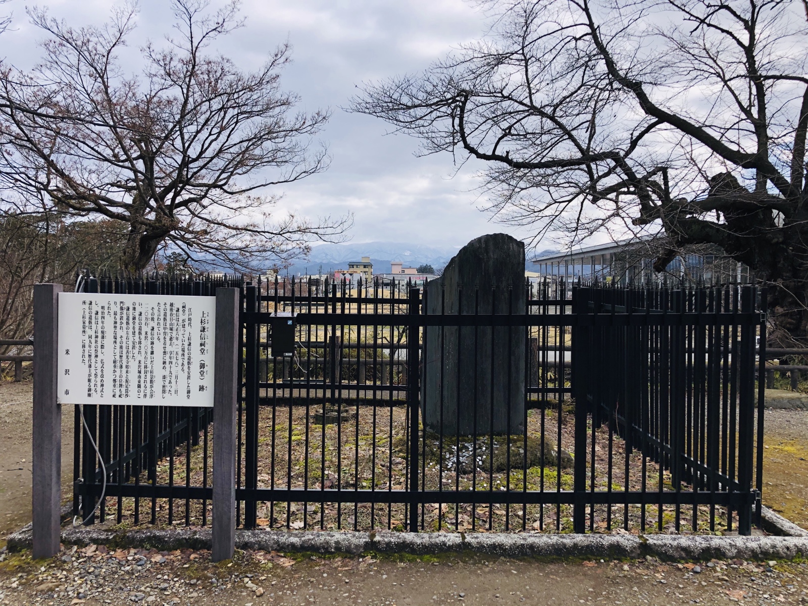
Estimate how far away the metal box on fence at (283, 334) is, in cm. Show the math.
Edge pixels: (282, 311), (282, 356)
Physical size ≈ 32.5 cm
Size in the image = 356 − 311 = 45 px
Focal length ≈ 510 px
Distance = focal length × physical size ÷ size in the image = 510 × 32.5 ÷ 45 = 368.3 cm
